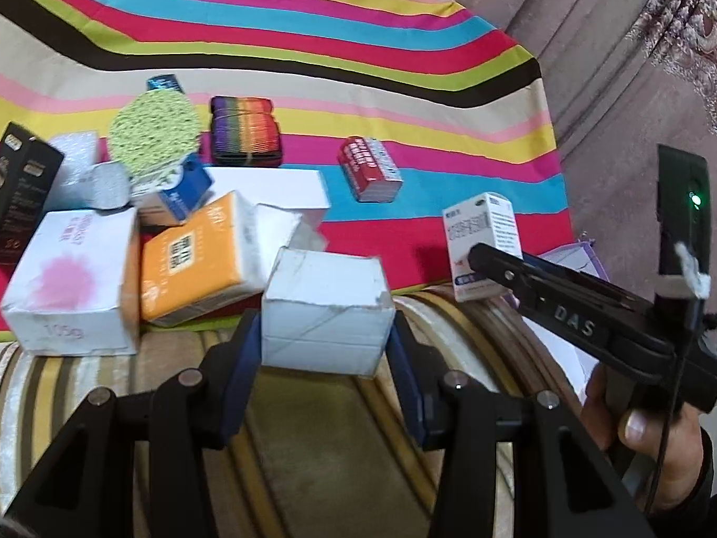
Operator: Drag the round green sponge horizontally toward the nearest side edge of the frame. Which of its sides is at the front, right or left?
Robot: left
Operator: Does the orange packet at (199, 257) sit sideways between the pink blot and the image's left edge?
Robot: no
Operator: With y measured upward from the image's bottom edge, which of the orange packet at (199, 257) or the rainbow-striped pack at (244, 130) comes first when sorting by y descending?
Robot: the rainbow-striped pack
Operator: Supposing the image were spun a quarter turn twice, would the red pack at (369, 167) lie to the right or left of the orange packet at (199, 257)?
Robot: left
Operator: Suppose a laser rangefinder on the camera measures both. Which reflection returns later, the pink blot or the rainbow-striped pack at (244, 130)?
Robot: the rainbow-striped pack
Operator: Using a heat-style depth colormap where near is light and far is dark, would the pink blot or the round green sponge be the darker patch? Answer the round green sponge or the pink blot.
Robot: the round green sponge
